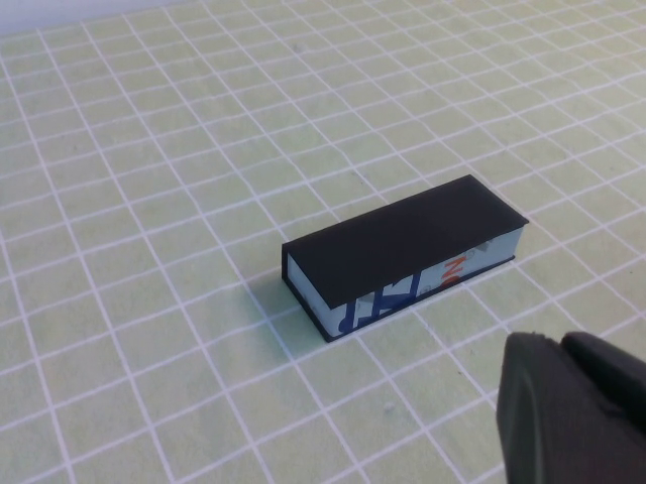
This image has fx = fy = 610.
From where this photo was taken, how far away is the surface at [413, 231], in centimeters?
42.2 centimeters.
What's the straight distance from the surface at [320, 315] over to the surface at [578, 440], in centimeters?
33.4 centimeters.
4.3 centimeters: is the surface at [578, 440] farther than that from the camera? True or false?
True.
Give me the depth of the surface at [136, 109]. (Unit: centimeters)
59.3 centimeters.
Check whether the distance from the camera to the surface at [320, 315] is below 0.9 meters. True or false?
True.
